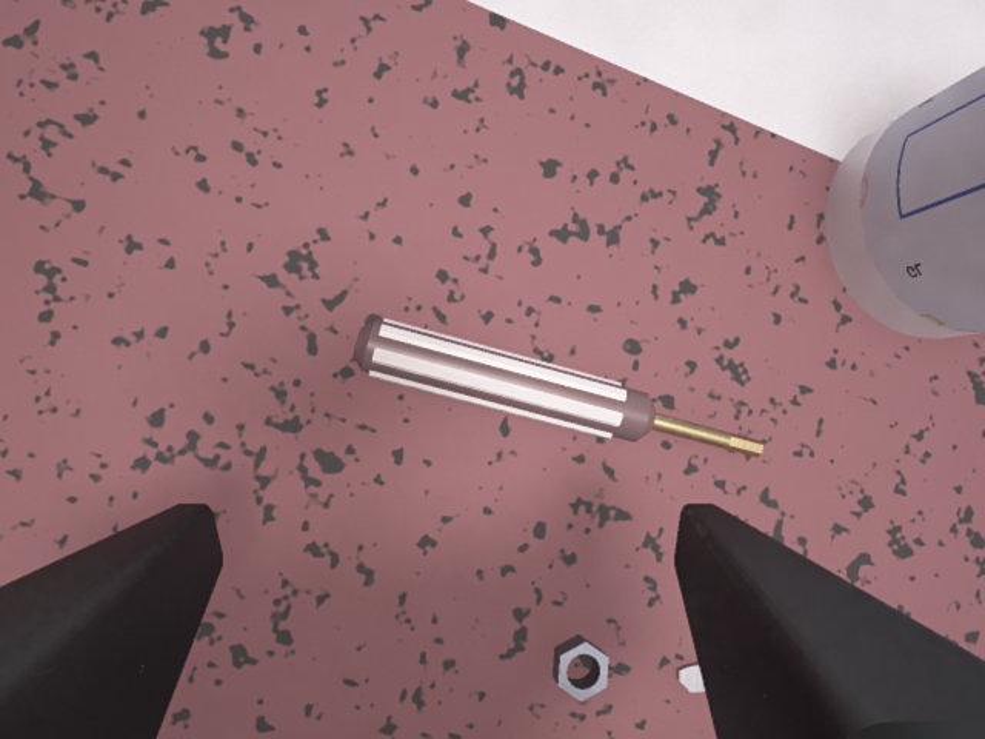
**How far must you still advance to be level with the nut near (x=594, y=675), in cm? Tell me briefly.**
Close to 2.5 cm.

**How far must you still advance to be level with the screwdriver near (x=524, y=387), in cm? Tell me briefly.**
Close to 4.9 cm.

**How far must you still advance to be level with the spot at pixel (x=539, y=570), in cm? Tell me briefly.**
Close to 3.9 cm.

**How far must you still advance to be level with the spot at pixel (x=122, y=294), in cm? Tell me briefly.**
Close to 5.8 cm.

